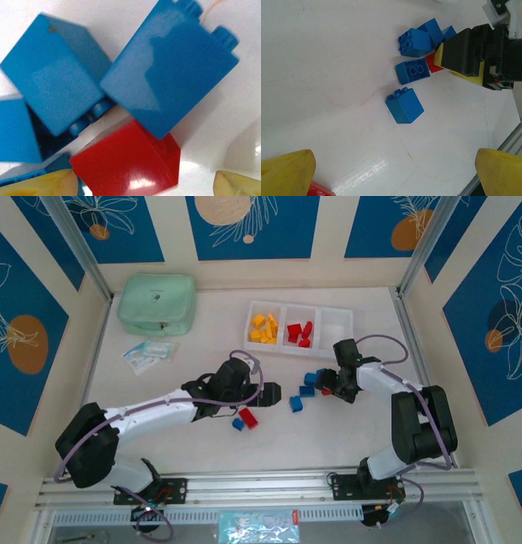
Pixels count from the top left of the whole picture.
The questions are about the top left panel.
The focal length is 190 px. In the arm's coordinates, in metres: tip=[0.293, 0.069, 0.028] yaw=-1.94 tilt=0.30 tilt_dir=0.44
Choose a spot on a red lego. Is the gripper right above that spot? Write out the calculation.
Red lego: pixel (130, 165)
Where the gripper would land: (145, 179)
Offset right in the image ≈ -0.003 m
Offset up in the image ≈ 0.017 m
Image right, in the arm's axes = (cos(yaw), sin(yaw)) = (cos(-1.94), sin(-1.94)) = (-0.361, -0.933)
Image up, in the arm's axes = (-sin(yaw), cos(yaw)) = (0.933, -0.361)
Move = offset right × image right + offset up × image up = -0.003 × (-0.361, -0.933) + 0.017 × (0.933, -0.361) = (0.017, -0.003) m
New position = tip + move = (0.293, 0.069) + (0.017, -0.003) = (0.310, 0.066) m
Length of the move = √(0.017² + (-0.003)²) = 0.017 m
Lined up (within 0.02 m)? 0.017 < 0.02, so yes
